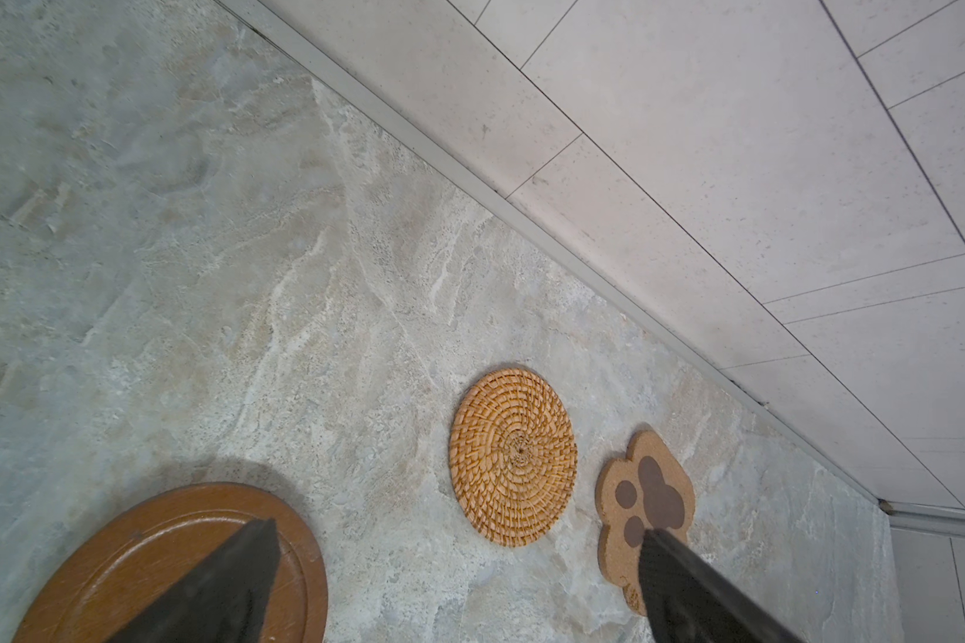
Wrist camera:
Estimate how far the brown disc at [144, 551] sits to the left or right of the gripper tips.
Should be 12.9 centimetres left.
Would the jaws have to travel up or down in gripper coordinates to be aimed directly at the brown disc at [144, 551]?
It's down in the gripper's frame.
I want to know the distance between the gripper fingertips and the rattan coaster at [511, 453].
roughly 18.2 centimetres
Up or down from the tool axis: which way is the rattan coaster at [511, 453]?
Go down.
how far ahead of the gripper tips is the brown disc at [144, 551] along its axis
Around 4.4 centimetres to go.
